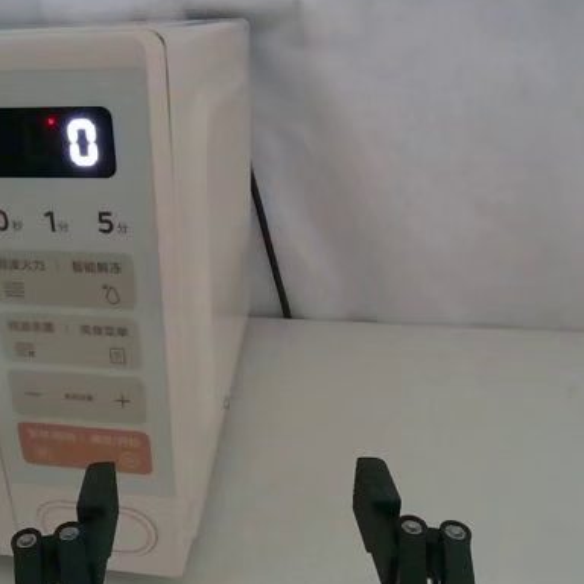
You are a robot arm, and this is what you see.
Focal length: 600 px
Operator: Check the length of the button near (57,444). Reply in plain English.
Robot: It's about 5.8 centimetres long.
